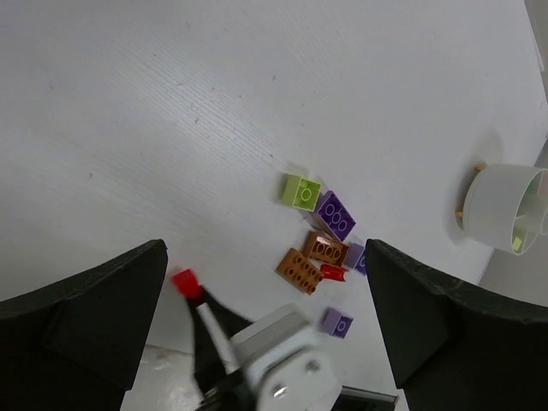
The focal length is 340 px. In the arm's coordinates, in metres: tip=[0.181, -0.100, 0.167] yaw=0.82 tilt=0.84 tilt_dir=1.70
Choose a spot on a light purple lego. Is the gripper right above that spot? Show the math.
Light purple lego: at (354, 260)
Going straight down, the gripper lands at: (157, 186)
Error right in the image ≈ 0.232 m
Error up in the image ≈ -0.124 m
Image right, in the arm's axes = (cos(yaw), sin(yaw)) = (cos(0.82), sin(0.82)) = (0.682, 0.731)
Image up, in the arm's axes = (-sin(yaw), cos(yaw)) = (-0.731, 0.682)
Move = error right × image right + error up × image up = 0.232 × (0.682, 0.731) + (-0.124) × (-0.731, 0.682) = (0.249, 0.085) m
New position = tip + move = (0.181, -0.100) + (0.249, 0.085) = (0.430, -0.015) m
Distance to move = √(0.249² + 0.085²) = 0.263 m
Lined up (within 0.02 m)? 0.263 ≥ 0.02, so no
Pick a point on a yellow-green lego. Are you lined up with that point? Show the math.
Yellow-green lego: at (301, 193)
Going straight down, the gripper lands at: (157, 186)
Error right in the image ≈ 0.139 m
Error up in the image ≈ -0.021 m
Image right, in the arm's axes = (cos(yaw), sin(yaw)) = (cos(0.82), sin(0.82)) = (0.682, 0.731)
Image up, in the arm's axes = (-sin(yaw), cos(yaw)) = (-0.731, 0.682)
Move = error right × image right + error up × image up = 0.139 × (0.682, 0.731) + (-0.021) × (-0.731, 0.682) = (0.110, 0.087) m
New position = tip + move = (0.181, -0.100) + (0.110, 0.087) = (0.291, -0.013) m
Distance to move = √(0.110² + 0.087²) = 0.140 m
Lined up (within 0.02 m)? 0.140 ≥ 0.02, so no
